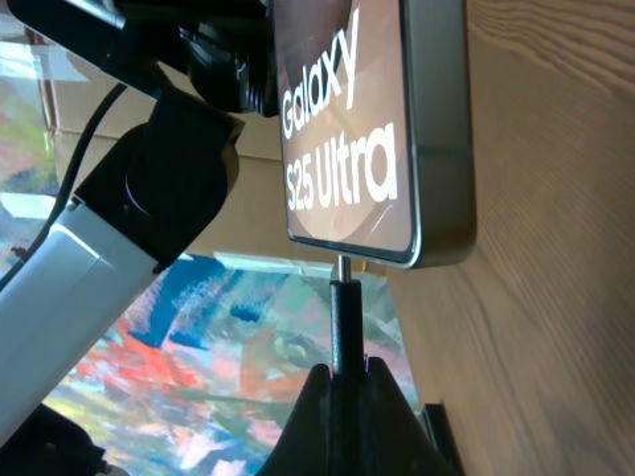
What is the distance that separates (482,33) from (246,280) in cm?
60.9

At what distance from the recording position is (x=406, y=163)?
53mm

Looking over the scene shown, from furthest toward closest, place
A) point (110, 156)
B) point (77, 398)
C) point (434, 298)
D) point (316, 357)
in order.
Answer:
point (77, 398), point (316, 357), point (434, 298), point (110, 156)

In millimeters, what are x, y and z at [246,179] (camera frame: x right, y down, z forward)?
(-124, -104, 765)

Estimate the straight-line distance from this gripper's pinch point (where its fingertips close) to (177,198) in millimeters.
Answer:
161

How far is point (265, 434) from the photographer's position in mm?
1179

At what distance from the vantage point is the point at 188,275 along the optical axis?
0.879 metres

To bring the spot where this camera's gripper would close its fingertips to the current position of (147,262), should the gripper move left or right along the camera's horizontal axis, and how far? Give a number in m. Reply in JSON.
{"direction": "left", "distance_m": 0.095}

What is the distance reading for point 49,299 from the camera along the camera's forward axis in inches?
9.12

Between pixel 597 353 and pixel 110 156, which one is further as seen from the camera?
pixel 597 353

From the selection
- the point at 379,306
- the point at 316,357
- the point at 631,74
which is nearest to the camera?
the point at 631,74

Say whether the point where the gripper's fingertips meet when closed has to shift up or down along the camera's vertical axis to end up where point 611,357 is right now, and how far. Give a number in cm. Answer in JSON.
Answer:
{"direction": "down", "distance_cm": 4.3}

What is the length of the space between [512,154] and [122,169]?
0.357m

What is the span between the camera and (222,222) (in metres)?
0.807

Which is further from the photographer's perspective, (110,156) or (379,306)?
(379,306)

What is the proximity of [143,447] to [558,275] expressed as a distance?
48.61 inches

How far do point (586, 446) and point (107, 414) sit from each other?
1155mm

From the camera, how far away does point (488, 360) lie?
422 mm

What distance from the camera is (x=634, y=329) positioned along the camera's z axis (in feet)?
0.828

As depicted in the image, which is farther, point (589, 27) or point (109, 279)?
point (589, 27)

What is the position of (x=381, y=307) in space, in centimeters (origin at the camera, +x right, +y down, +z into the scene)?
(13.9, 15.0, 92.6)

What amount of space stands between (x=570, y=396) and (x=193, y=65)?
1.067 ft

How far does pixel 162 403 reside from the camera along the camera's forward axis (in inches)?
43.42

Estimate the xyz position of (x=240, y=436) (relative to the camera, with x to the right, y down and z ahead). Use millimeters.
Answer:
(-210, 544, 1181)

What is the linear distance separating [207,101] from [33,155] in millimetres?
666

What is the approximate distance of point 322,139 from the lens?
8.6 centimetres

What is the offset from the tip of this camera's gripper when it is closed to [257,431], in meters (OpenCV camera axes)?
(-0.166, 0.491, 1.076)
